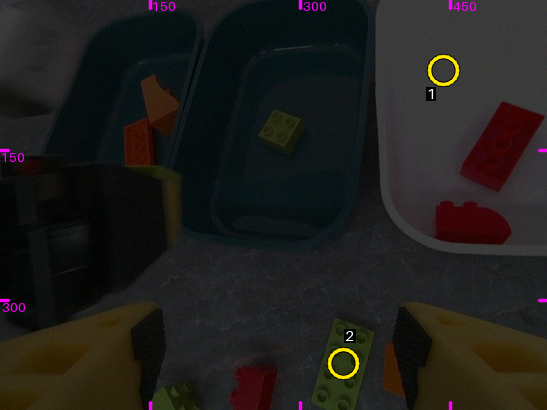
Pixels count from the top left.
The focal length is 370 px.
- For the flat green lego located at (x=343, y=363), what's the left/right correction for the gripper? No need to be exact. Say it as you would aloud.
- forty-eight millimetres right
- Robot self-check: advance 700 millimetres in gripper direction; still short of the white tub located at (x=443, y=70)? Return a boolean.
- false
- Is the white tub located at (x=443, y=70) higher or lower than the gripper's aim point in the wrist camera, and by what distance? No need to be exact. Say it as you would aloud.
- fifteen millimetres up
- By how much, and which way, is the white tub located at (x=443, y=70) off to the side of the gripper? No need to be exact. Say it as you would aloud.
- one hundred fifty-four millimetres right
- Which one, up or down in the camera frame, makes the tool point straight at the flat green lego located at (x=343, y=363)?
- down
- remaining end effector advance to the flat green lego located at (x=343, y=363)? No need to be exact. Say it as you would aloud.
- one hundred eighteen millimetres
